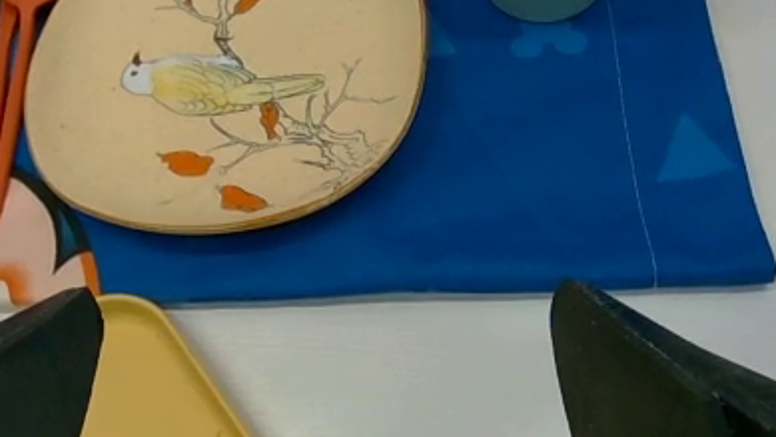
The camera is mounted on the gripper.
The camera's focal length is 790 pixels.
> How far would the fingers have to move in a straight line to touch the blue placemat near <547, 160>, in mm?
221 mm.
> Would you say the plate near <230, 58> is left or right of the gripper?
Left.
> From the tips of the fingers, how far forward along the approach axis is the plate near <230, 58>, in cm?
22.9 cm.
